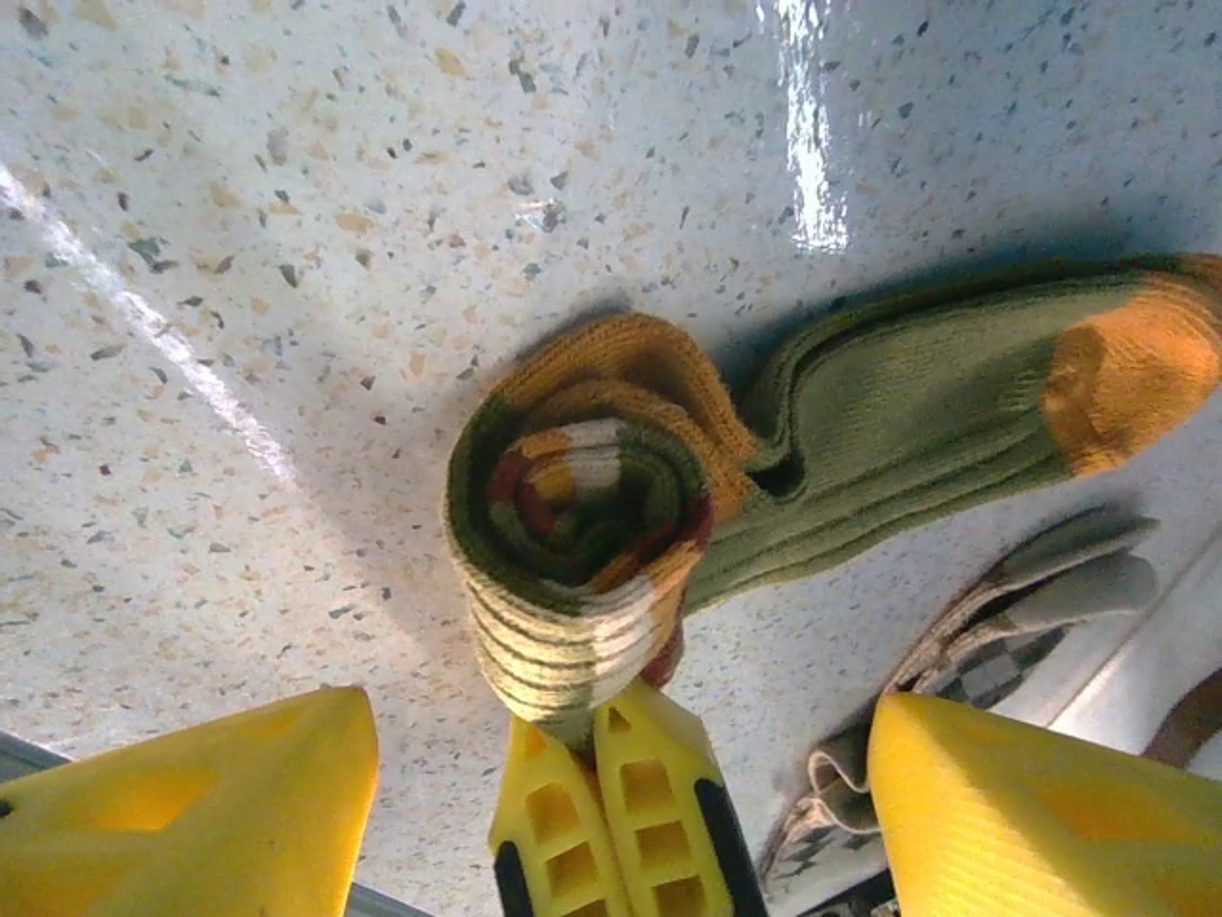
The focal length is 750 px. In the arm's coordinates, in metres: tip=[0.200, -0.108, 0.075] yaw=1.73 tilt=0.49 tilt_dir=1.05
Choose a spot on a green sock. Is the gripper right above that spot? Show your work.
Green sock: at (631, 488)
Spot straight below the gripper: (516, 486)
Error right in the image ≈ 0.019 m
Error up in the image ≈ -0.003 m
Image right, in the arm's axes = (cos(yaw), sin(yaw)) = (cos(1.73), sin(1.73)) = (-0.159, 0.987)
Image up, in the arm's axes = (-sin(yaw), cos(yaw)) = (-0.987, -0.159)
Move = error right × image right + error up × image up = 0.019 × (-0.159, 0.987) + (-0.003) × (-0.987, -0.159) = (0.000, 0.019) m
New position = tip + move = (0.200, -0.108) + (0.000, 0.019) = (0.200, -0.089) m
Distance to move = √(0.000² + 0.019²) = 0.019 m
Lined up (within 0.02 m)? 0.019 < 0.02, so yes
